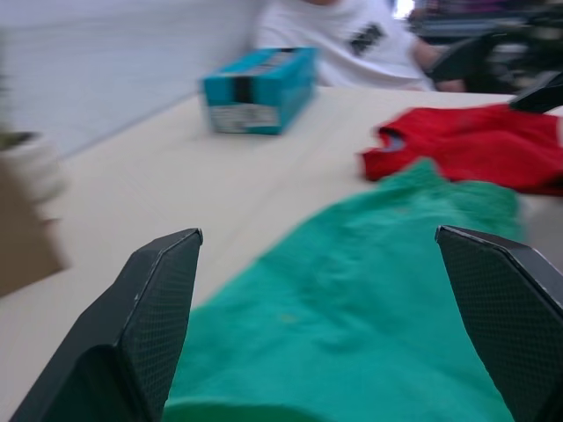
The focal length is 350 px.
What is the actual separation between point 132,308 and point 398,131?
0.465 m

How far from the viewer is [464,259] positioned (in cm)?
8.8

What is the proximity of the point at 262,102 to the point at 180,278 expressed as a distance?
0.499 m

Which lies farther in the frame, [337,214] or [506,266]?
[337,214]

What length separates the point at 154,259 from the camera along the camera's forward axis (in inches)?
2.87

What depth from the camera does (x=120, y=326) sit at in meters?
0.058

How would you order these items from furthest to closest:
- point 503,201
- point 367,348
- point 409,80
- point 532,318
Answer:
1. point 409,80
2. point 503,201
3. point 367,348
4. point 532,318

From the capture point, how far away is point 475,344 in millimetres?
84

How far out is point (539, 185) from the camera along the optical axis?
37.0 cm

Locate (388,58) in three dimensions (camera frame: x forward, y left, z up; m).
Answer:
(0.910, -0.284, 0.402)

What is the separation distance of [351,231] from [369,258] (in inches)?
1.85

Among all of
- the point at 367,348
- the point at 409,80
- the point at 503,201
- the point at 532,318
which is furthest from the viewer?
the point at 409,80

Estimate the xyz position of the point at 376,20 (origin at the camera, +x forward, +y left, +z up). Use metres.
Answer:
(0.906, -0.251, 0.500)

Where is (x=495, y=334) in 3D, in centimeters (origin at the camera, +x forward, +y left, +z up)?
(7.5, -4.7, -2.7)

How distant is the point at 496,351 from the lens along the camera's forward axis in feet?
0.245

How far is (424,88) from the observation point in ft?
2.925

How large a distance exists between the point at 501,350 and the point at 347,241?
0.237 metres

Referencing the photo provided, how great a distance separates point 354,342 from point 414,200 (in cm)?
16.8

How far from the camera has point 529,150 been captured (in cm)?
38.4

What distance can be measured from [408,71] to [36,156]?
85.0 centimetres

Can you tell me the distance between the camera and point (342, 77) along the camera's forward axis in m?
0.902

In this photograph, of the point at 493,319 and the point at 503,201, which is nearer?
the point at 493,319

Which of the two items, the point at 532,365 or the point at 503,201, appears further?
the point at 503,201
